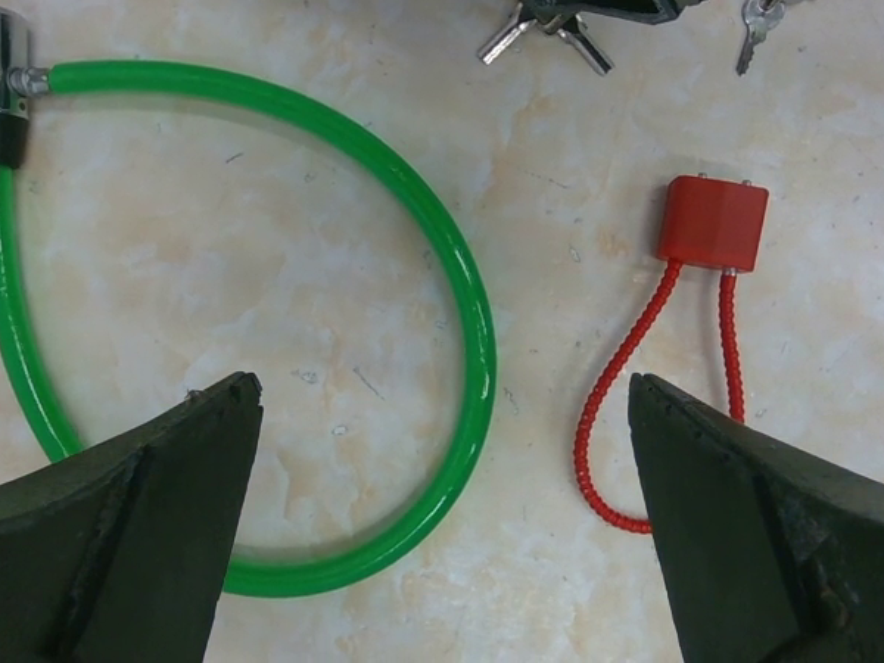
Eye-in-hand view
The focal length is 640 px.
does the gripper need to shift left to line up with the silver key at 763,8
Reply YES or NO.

NO

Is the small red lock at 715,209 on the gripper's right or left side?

right

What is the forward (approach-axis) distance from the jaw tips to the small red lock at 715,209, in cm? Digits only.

9.3

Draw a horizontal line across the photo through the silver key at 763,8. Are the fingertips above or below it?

below

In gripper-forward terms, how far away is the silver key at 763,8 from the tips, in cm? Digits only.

16.4

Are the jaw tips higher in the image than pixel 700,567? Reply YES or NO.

YES

